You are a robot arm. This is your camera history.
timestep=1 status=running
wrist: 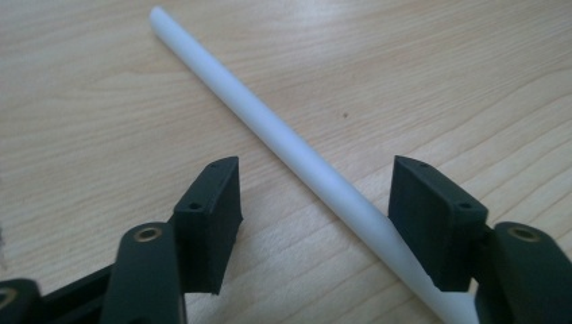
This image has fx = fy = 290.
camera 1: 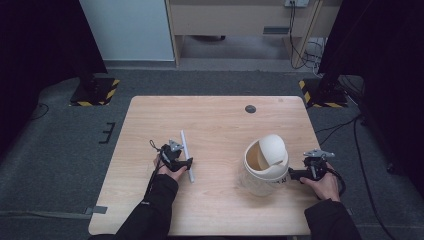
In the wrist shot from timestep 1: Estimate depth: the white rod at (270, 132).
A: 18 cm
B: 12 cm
B
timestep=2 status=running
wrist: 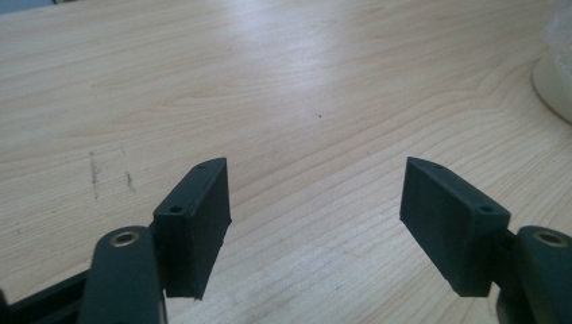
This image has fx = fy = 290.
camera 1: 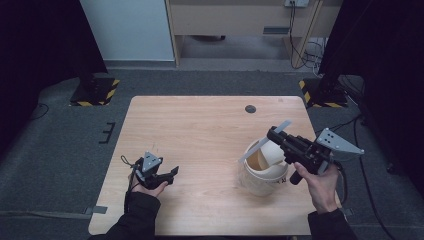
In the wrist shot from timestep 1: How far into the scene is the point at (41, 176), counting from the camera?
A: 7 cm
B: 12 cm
B
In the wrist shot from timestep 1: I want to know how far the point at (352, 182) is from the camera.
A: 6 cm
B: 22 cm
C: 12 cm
C
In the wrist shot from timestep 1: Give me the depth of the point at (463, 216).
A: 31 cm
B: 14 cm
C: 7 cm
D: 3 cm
C
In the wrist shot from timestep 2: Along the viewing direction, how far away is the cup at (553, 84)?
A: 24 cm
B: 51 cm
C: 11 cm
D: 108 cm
A
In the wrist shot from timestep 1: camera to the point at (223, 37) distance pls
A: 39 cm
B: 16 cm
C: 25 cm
B
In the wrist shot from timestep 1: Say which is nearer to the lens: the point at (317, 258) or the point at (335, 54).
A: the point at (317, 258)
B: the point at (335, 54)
A
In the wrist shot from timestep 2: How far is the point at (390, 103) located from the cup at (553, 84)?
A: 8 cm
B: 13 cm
B
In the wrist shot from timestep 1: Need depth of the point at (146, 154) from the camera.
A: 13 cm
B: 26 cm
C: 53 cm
A
